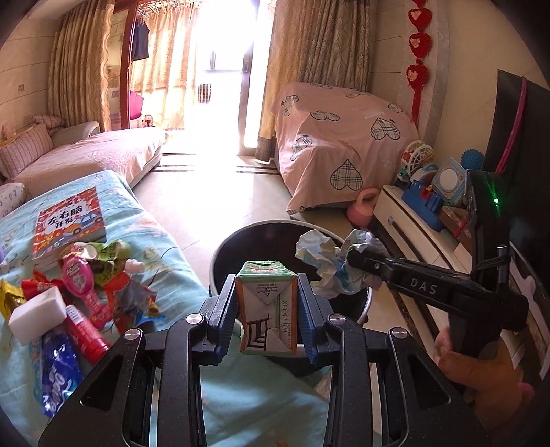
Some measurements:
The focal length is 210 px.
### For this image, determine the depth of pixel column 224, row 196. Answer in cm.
146.1 centimetres

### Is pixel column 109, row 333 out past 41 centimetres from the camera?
No

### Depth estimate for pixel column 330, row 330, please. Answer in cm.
7.0 centimetres

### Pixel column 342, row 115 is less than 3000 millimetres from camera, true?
Yes

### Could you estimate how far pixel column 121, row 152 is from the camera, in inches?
42.6 inches

